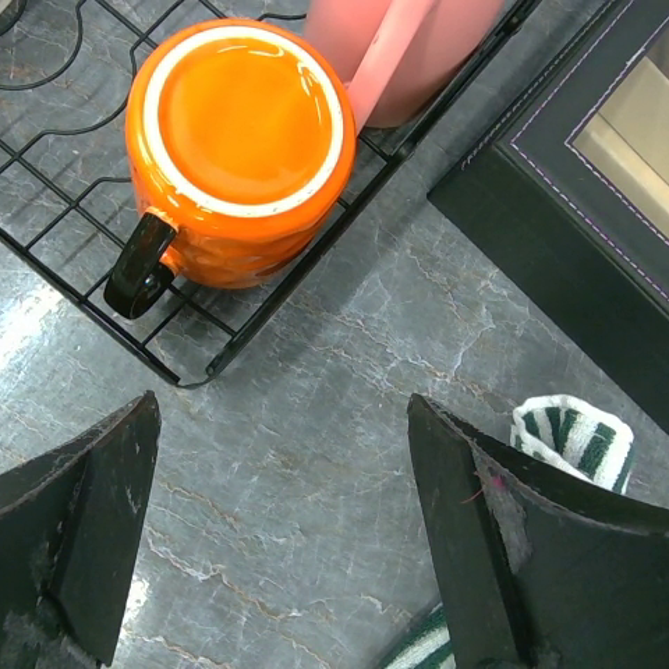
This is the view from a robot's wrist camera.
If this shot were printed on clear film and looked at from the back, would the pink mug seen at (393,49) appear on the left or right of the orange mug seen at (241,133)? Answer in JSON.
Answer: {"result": "left"}
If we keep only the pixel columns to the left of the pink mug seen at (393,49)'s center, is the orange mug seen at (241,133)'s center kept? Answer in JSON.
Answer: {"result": "yes"}
